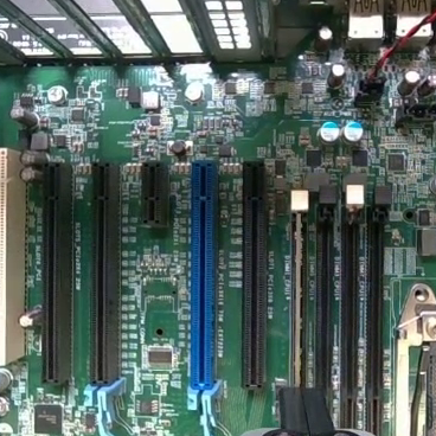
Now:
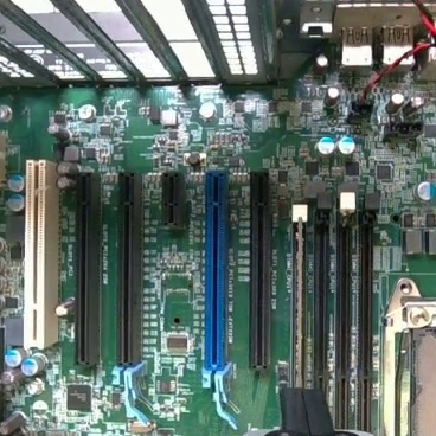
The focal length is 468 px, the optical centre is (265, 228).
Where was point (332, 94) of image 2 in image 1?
[336, 71]
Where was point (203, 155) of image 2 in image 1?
[189, 143]
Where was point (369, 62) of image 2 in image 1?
[379, 34]
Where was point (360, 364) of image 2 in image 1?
[369, 382]
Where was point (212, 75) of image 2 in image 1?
[199, 51]
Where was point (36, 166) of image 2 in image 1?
out of view
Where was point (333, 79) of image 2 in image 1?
[338, 56]
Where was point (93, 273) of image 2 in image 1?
[63, 277]
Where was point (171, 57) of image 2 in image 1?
[152, 30]
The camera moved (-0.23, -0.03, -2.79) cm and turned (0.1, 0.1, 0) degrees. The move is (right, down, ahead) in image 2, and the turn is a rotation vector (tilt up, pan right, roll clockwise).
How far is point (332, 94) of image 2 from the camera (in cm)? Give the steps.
Match in image 1: (336, 71)
Lens distortion: small
With the camera's turn undone = (336, 71) rotated by (-0.1, -0.1, 0) degrees = (335, 72)
Parallax in y = 72 - 94 = -22 px
Pixels from centre = 72 - 228 = -156 px
Depth = (focal length × move down - pixels from centre × move ahead) / parallax = (468 × (-0.03) - (-156) × (-2.79)) / (-22) = (-14.04 - 435.24) / (-22) = -449.28 / (-22) = 20.4 cm
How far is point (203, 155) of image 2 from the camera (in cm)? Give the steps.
Match in image 1: (189, 143)
Lens distortion: small
With the camera's turn undone = (189, 143) rotated by (-0.1, -0.1, 0) degrees = (188, 144)
Parallax in x = 188 - 203 = -15 px
Pixels from centre = 188 - 265 = -77 px
Depth = (focal length × move right - pixels from centre × move ahead) / parallax = (468 × (-0.23) - (-77) × (-2.79)) / (-15) = (-107.64 - 214.83) / (-15) = -322.47 / (-15) = 21.5 cm
